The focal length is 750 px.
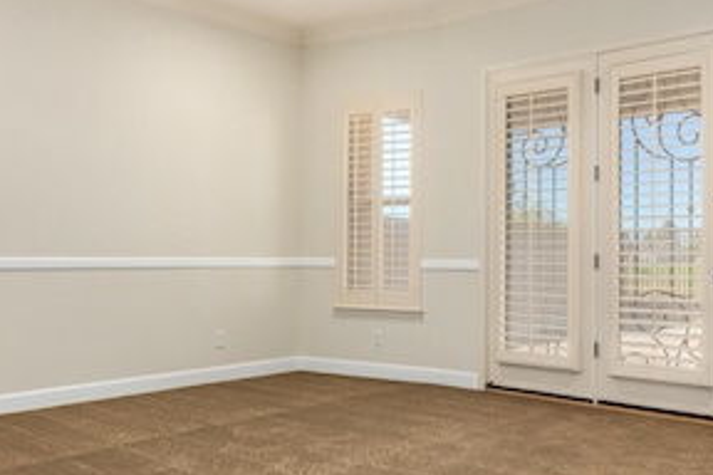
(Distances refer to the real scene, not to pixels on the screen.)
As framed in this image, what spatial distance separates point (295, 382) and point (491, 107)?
2.66 m

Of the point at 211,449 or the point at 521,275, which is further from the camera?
the point at 521,275

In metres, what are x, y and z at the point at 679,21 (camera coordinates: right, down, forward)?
(2.08, -1.39, 4.69)

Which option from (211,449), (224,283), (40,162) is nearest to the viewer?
(211,449)

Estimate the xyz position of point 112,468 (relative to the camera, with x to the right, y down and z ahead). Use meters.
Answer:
(-1.15, 1.11, 3.69)

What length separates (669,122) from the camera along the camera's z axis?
4718 mm

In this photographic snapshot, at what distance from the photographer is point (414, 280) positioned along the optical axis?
239 inches

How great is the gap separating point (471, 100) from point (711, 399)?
276cm

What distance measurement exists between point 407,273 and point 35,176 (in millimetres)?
2802

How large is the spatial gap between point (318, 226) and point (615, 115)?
2.80 metres

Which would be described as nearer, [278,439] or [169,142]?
[278,439]

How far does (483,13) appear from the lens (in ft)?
18.8

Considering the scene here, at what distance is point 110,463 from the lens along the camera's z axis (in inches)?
149

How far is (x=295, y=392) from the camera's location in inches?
223

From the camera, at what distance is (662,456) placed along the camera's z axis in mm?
3773

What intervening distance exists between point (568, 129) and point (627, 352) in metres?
1.60

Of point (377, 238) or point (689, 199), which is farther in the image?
point (377, 238)

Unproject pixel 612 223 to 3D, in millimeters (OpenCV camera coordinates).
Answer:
(1737, -92, 4959)

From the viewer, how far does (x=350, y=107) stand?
6.52 m

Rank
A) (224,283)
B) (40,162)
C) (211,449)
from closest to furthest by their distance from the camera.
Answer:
(211,449) < (40,162) < (224,283)

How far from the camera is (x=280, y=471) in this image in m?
3.61

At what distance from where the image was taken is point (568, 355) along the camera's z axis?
5191mm

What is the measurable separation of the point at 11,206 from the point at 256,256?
2006 mm
